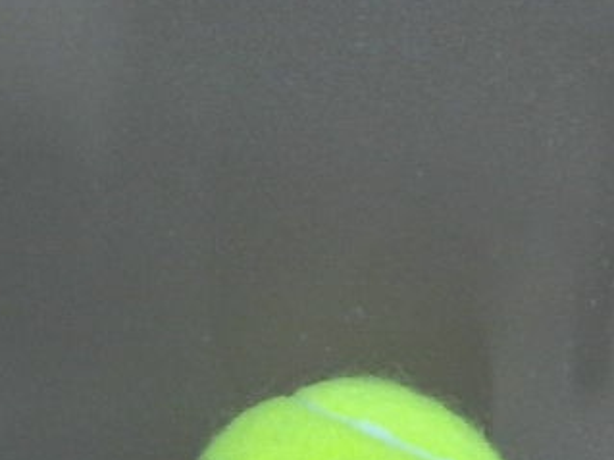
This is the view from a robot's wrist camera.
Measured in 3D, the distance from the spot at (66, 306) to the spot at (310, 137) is 6 centimetres.
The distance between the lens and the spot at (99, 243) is 19 centimetres.
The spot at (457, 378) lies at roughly 20 centimetres from the camera.
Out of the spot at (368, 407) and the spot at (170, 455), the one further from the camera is the spot at (170, 455).
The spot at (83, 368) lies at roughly 20 centimetres from the camera.
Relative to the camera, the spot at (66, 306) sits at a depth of 20 centimetres.
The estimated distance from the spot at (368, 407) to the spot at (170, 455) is 6 centimetres.
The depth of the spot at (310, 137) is 19 centimetres.
